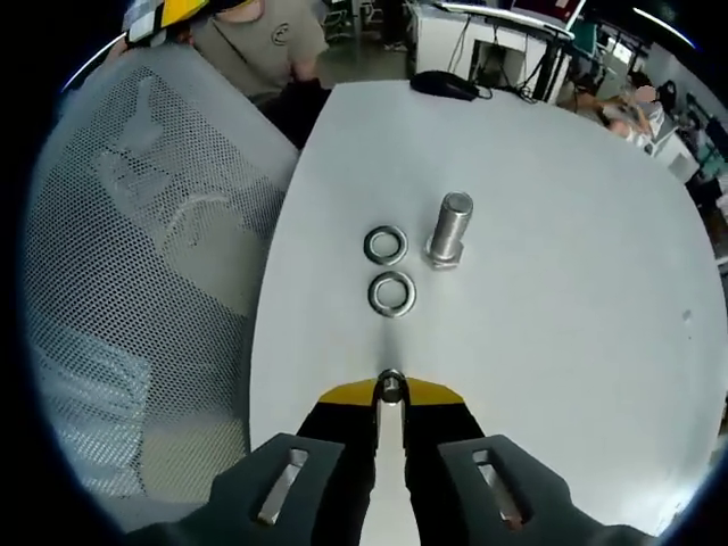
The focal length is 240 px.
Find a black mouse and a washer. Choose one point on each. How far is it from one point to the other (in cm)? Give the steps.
Black mouse: pixel (433, 82), depth ≈ 28.2 cm
Washer: pixel (385, 230), depth ≈ 20.1 cm
Difference across the image ≈ 27.4 cm
Depth difference = 28.2 - 20.1 = 8.1 cm
Total distance = sqrt(difference across the image^2 + depth difference^2) = sqrt(27.4^2 + 8.1^2) = 28.6 cm
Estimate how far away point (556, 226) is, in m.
0.20
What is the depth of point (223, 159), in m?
0.18
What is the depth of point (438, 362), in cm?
15.9
